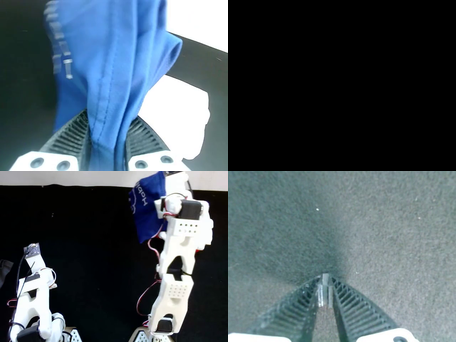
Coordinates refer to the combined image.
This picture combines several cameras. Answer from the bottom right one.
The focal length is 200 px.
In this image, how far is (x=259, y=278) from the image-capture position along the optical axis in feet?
0.493

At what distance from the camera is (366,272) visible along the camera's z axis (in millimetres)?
143

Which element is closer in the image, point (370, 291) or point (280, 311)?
point (280, 311)

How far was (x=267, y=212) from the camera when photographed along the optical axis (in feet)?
0.473

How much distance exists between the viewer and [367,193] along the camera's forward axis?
0.446 ft

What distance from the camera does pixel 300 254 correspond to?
0.145m

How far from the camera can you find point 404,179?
5.21 inches

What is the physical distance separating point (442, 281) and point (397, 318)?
4.1 cm

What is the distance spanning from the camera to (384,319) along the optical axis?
9.0 cm

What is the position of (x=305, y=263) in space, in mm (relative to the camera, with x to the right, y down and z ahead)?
(-26, 5, 146)

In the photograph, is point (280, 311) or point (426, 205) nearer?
point (280, 311)

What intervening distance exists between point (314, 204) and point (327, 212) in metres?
0.010

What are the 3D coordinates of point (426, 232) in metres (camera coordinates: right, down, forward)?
(0.058, -0.017, 0.135)

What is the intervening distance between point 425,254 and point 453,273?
0.022 m

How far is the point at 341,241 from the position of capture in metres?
0.142

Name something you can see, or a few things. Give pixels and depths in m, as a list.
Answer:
- black tablecloth (385, 209): 0.136 m

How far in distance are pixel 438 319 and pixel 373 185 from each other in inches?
4.11
